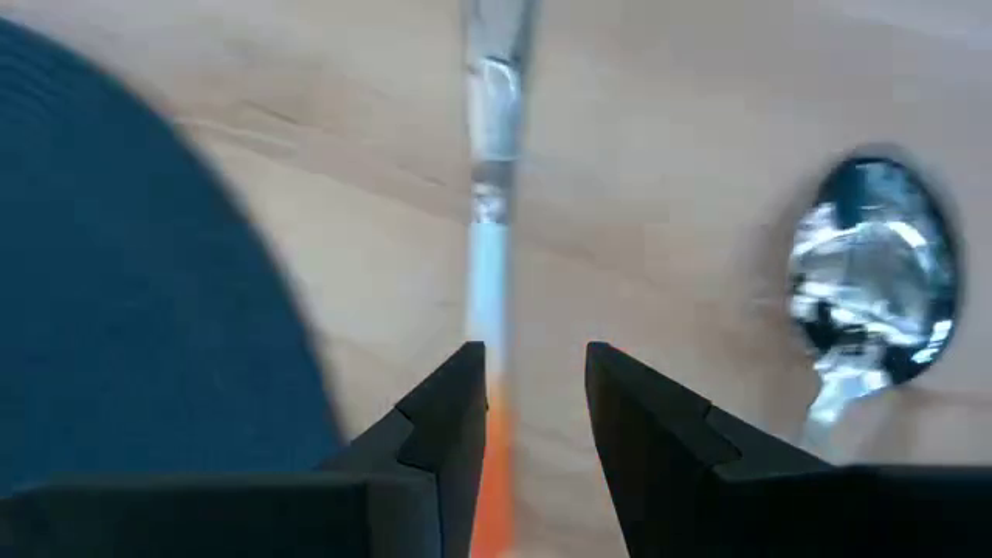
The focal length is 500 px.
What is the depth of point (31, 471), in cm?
17.1
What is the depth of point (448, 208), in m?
0.150
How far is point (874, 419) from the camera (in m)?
0.135
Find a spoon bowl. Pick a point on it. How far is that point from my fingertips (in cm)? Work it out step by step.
Where the fingertips would meet: at (540, 366), depth ≈ 10.9 cm
Spoon bowl: at (868, 287), depth ≈ 13.4 cm
Forward = object depth − fingertip depth = 13.4 − 10.9 = 2.5 cm
Right of the fingertips ≈ 9.1 cm
Down from the fingertips ≈ -1.7 cm
Distance = √(forward² + right² + down²) = √(2.5² + 9.1² + (-1.7)²) = 9.6 cm
